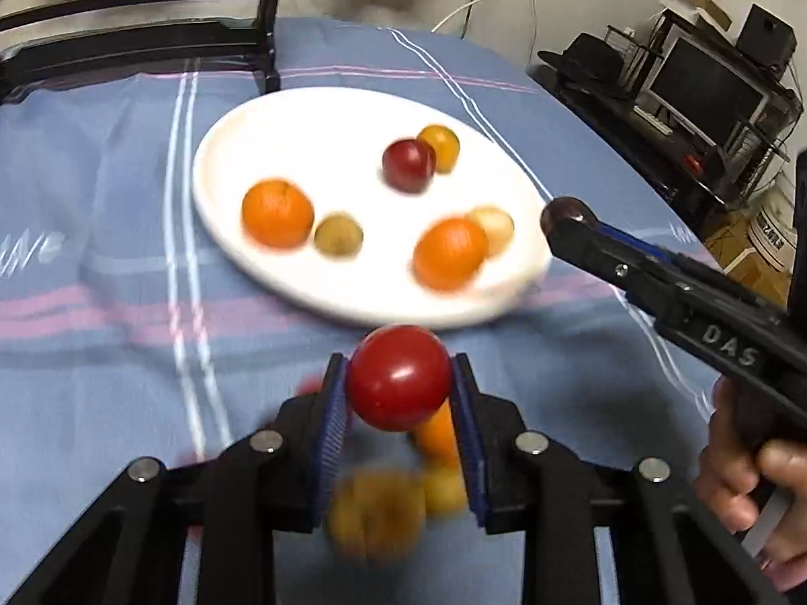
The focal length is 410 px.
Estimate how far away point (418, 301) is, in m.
0.242
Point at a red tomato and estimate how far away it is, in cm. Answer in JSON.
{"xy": [397, 373], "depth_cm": 10.5}
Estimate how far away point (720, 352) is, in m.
0.097
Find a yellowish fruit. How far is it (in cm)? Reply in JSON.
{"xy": [377, 514], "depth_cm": 13.7}
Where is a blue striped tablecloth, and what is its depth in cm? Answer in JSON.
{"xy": [60, 342], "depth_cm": 16.0}
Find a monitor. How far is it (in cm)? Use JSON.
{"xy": [706, 95], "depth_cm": 106.9}
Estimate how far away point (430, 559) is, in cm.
14.9
